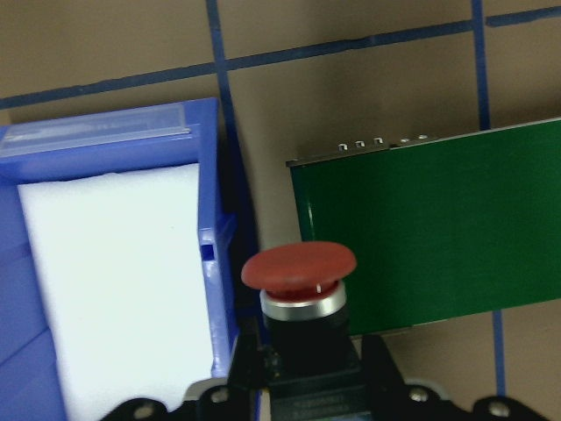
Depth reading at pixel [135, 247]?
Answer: 37.2 centimetres
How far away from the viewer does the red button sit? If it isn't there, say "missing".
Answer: 15.0 centimetres
